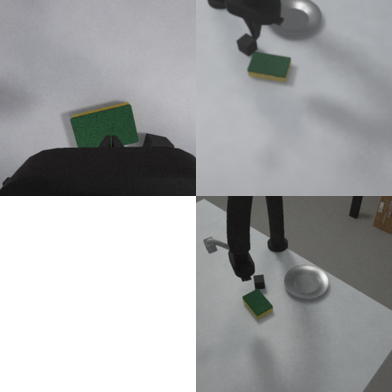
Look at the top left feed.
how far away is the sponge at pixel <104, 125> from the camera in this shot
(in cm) 28.7 centimetres.
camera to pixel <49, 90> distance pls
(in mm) 308 millimetres.
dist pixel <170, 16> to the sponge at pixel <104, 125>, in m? 0.212 metres.
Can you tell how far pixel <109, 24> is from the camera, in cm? 28.8 centimetres.
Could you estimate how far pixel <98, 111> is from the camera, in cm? 29.1 centimetres.
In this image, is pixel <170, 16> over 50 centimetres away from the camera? No.
